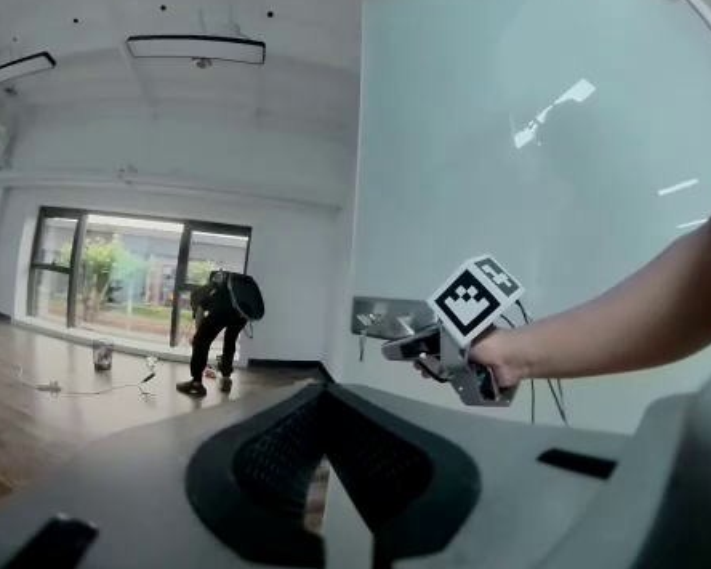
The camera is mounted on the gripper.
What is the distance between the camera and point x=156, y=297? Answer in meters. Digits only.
2.60
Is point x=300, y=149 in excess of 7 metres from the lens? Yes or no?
no
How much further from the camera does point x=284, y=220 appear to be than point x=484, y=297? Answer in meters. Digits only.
2.70
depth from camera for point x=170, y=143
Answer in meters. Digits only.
2.21
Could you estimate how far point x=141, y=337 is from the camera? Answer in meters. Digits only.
2.55
